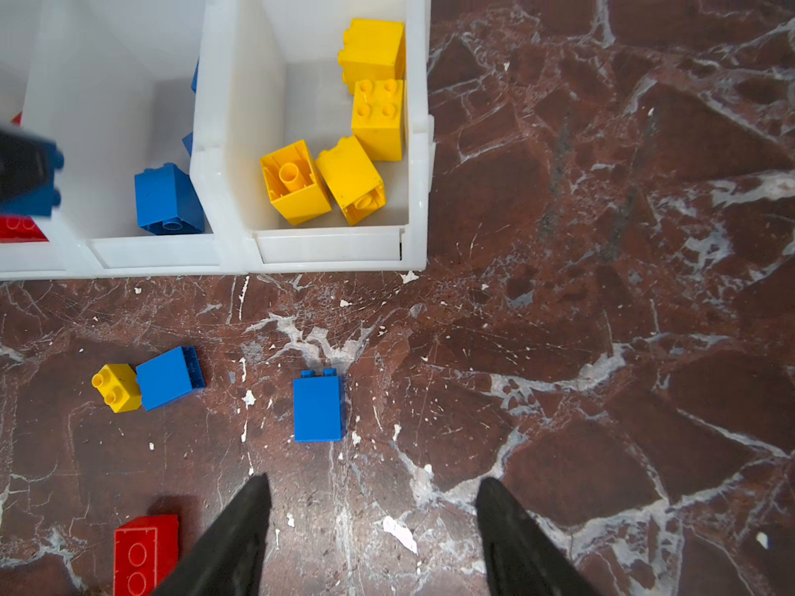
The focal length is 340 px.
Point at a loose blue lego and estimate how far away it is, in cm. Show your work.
Pixel: (317, 408)
Edges: (293, 406), (344, 404)
Apparent size = √((344 - 293)² + (406 - 404)²) = 51 px
True size ≈ 3.4 cm
Distance = focal length · true size / apparent size = 340 · 3.4 / 51 = 22.7 cm
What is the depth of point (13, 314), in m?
0.29
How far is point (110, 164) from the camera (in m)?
0.25
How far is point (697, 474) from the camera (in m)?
0.20
